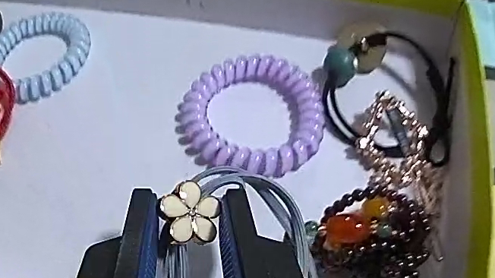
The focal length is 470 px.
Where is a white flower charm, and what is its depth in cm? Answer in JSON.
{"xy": [189, 212], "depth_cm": 11.4}
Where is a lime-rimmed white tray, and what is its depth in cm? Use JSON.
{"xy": [477, 109], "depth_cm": 12.6}
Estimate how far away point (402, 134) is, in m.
0.147
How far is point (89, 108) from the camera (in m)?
0.186
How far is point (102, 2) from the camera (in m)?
0.226
